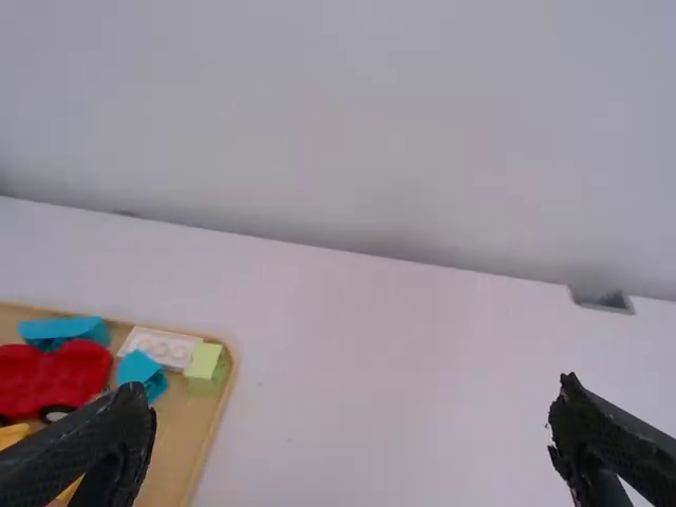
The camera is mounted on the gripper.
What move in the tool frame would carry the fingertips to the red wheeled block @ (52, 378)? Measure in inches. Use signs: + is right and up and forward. (-9.0, -6.0, 6.8)
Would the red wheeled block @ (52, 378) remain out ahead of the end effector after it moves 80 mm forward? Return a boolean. true
